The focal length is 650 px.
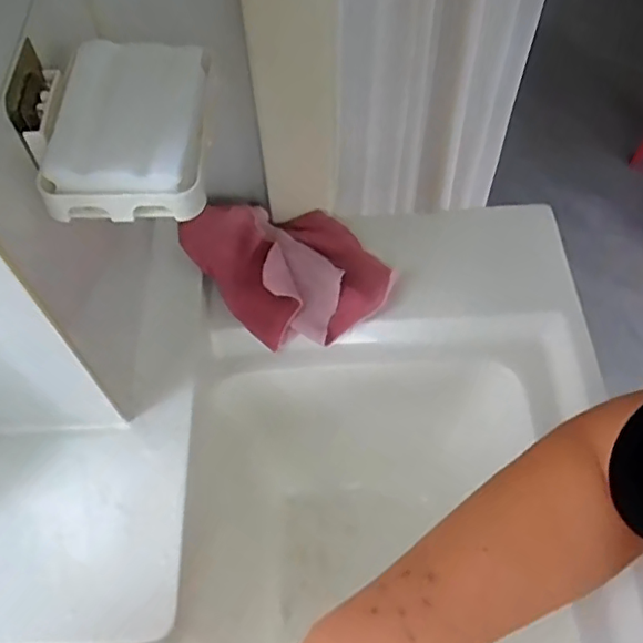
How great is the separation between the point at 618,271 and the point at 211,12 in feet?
5.033

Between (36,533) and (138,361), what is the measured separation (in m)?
0.145

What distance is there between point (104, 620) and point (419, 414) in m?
0.315

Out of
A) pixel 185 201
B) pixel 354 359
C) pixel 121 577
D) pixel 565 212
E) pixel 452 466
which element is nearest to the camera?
pixel 185 201

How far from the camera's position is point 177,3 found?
439mm

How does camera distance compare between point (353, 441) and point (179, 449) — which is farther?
point (353, 441)

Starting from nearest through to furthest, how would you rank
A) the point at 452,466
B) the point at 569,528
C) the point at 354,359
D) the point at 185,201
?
the point at 185,201 → the point at 569,528 → the point at 354,359 → the point at 452,466

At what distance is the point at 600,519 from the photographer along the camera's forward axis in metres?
0.364

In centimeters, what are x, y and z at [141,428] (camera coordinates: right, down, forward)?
(-13.6, 8.1, 48.8)

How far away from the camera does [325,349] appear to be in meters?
0.558

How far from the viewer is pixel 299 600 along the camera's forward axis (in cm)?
64.9

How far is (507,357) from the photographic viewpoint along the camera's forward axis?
0.555m

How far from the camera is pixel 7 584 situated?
43.9 centimetres

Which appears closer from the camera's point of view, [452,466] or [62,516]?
[62,516]

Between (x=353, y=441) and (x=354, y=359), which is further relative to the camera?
(x=353, y=441)

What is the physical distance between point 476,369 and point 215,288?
23.9 cm

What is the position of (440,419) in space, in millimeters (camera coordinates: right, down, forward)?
(111, 92, 603)

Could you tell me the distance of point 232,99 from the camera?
498mm

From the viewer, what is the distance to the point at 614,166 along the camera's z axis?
1.963 metres

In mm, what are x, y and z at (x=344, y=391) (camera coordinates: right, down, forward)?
(21, 65, 593)

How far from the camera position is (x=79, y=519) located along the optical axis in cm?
45.9

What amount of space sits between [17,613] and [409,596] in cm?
26.6

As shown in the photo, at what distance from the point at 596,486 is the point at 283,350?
282 mm
